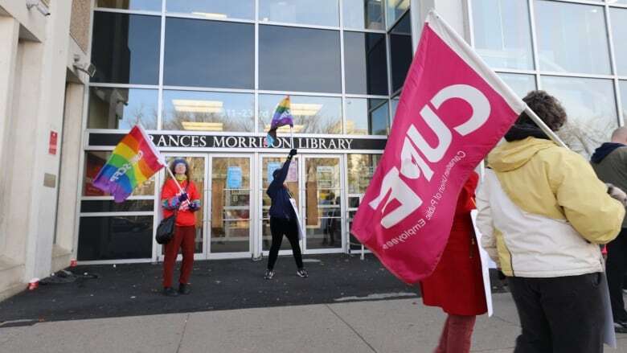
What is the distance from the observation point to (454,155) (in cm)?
208

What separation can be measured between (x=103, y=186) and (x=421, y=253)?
5.08 metres

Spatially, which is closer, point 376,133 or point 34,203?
point 34,203

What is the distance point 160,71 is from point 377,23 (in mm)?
5692

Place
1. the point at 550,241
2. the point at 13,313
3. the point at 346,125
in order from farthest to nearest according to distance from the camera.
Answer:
the point at 346,125, the point at 13,313, the point at 550,241

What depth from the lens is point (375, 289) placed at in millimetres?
5766

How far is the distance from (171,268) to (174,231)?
23.0 inches

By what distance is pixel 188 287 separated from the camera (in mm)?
5988

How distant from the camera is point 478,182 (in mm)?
2545

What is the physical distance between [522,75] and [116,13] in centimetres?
918

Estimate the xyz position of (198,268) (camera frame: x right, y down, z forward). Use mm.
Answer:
(-2247, 1800, 7680)

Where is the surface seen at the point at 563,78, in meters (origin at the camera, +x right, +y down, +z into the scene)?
(5.50, -2.16, 8.70)

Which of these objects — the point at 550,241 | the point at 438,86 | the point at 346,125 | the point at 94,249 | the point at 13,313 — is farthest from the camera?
the point at 346,125

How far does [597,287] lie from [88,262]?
894 cm

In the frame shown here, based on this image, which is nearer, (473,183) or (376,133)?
(473,183)

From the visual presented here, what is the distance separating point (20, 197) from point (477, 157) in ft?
21.9

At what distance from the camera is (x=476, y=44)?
8.10 metres

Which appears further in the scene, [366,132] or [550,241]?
[366,132]

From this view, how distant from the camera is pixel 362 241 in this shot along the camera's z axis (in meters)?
2.26

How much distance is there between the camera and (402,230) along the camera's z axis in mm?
2100

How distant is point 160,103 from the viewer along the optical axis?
29.6 feet

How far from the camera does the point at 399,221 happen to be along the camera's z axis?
6.96 ft

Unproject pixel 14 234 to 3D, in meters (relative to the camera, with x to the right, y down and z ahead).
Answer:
(-4.57, 0.89, 6.04)
